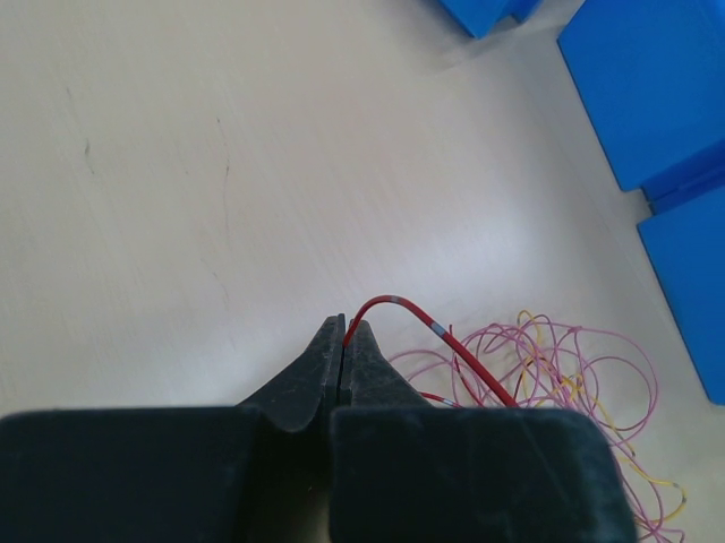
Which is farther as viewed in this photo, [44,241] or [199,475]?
[44,241]

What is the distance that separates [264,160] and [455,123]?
0.426 ft

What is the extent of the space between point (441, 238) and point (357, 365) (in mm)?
192

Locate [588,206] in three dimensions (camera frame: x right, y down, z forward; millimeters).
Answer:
(153, -49, 303)

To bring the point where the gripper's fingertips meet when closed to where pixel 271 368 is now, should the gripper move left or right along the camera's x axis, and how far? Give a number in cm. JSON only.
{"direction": "left", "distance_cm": 4.7}

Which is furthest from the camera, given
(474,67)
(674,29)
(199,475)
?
(474,67)

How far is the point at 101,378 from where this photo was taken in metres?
0.231

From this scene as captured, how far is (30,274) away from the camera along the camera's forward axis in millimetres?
235

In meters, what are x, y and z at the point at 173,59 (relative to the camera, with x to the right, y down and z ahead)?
(-0.120, -0.137, 0.274)

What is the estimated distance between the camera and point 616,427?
0.273 m

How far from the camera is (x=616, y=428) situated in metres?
0.273

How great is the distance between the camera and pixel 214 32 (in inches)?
11.12

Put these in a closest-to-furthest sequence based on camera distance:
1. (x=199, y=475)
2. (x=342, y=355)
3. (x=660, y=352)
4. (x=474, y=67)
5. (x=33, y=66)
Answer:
(x=199, y=475), (x=342, y=355), (x=33, y=66), (x=660, y=352), (x=474, y=67)

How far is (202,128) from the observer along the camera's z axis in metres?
0.268

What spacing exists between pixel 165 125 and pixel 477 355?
23.4 cm

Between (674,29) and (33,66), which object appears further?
(33,66)

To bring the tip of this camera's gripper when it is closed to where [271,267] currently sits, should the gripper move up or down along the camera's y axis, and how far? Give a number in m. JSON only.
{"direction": "up", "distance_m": 0.022}

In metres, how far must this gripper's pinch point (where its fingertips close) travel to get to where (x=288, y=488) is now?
0.095

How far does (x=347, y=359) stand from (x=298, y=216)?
0.175 metres

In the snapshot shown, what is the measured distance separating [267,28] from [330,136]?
0.086 meters

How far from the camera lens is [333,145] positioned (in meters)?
0.280

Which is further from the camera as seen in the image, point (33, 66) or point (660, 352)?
point (660, 352)

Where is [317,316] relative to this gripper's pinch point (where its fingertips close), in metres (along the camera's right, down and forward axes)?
(-0.022, 0.006, 0.107)

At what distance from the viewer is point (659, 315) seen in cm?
29.5

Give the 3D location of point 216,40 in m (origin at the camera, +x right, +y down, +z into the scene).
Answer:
(-0.095, -0.153, 0.282)

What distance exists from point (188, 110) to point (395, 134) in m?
0.130

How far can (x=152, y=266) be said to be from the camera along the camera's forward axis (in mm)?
247
